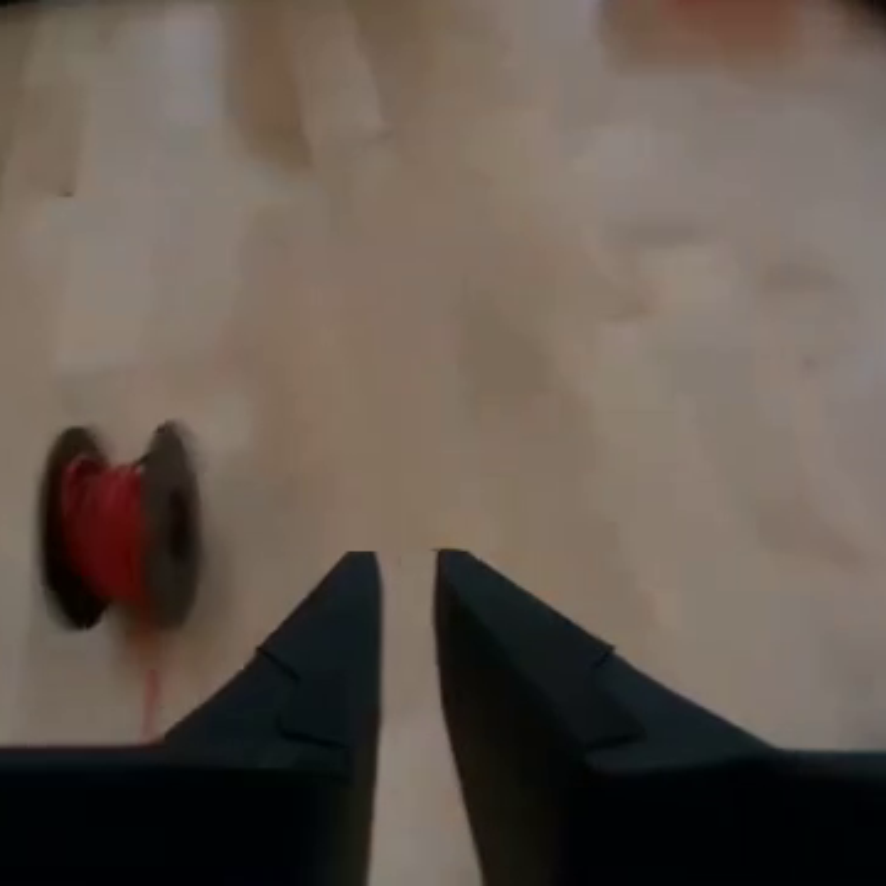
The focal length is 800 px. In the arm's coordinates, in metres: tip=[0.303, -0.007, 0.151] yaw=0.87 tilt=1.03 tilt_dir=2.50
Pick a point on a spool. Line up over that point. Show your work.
Spool: at (116, 508)
Spot straight below the gripper: (418, 841)
Error right in the image ≈ -0.084 m
Error up in the image ≈ 0.081 m
Image right, in the arm's axes = (cos(yaw), sin(yaw)) = (cos(0.87), sin(0.87)) = (0.645, 0.764)
Image up, in the arm's axes = (-sin(yaw), cos(yaw)) = (-0.764, 0.645)
Move = error right × image right + error up × image up = -0.084 × (0.645, 0.764) + 0.081 × (-0.764, 0.645) = (-0.116, -0.012) m
Goal = tip + move = (0.303, -0.007) + (-0.116, -0.012) = (0.187, -0.019) m
Distance to move = √((-0.116)² + (-0.012)²) = 0.117 m
Already lined up (within 0.02 m)? 0.117 ≥ 0.02, so no
